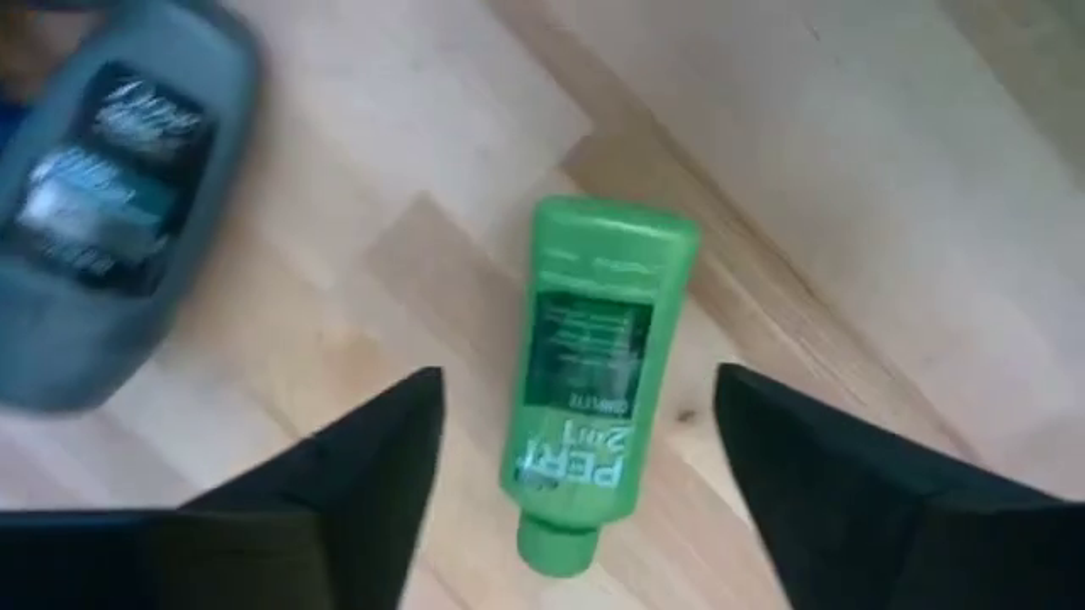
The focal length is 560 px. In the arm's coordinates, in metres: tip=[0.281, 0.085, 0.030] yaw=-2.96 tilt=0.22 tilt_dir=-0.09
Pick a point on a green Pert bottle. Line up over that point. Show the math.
Green Pert bottle: at (584, 366)
Where the gripper would land: (595, 391)
Offset right in the picture: about -0.002 m
Offset up in the picture: about 0.005 m
Picture right, in the arm's axes = (cos(yaw), sin(yaw)) = (cos(-2.96), sin(-2.96)) = (-0.984, -0.181)
Picture up, in the arm's axes = (-sin(yaw), cos(yaw)) = (0.181, -0.984)
Move = offset right * picture right + offset up * picture up = -0.002 * (-0.984, -0.181) + 0.005 * (0.181, -0.984) = (0.003, -0.005) m
New position = tip + move = (0.281, 0.085) + (0.003, -0.005) = (0.284, 0.080) m
Distance to move = sqrt(0.003^2 + (-0.005)^2) = 0.006 m
Lined up to begin with (within 0.02 m)? 0.006 < 0.02, so yes
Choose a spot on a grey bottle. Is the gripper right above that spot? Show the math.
Grey bottle: at (111, 202)
Where the gripper would land: (595, 391)
Offset right in the picture: about -0.113 m
Offset up in the picture: about 0.035 m
Picture right, in the arm's axes = (cos(yaw), sin(yaw)) = (cos(-2.96), sin(-2.96)) = (-0.984, -0.181)
Picture up, in the arm's axes = (-sin(yaw), cos(yaw)) = (0.181, -0.984)
Move = offset right * picture right + offset up * picture up = -0.113 * (-0.984, -0.181) + 0.035 * (0.181, -0.984) = (0.118, -0.014) m
New position = tip + move = (0.281, 0.085) + (0.118, -0.014) = (0.399, 0.071) m
Distance to move = sqrt(0.118^2 + (-0.014)^2) = 0.119 m
Lined up (within 0.02 m)? 0.119 >= 0.02, so no
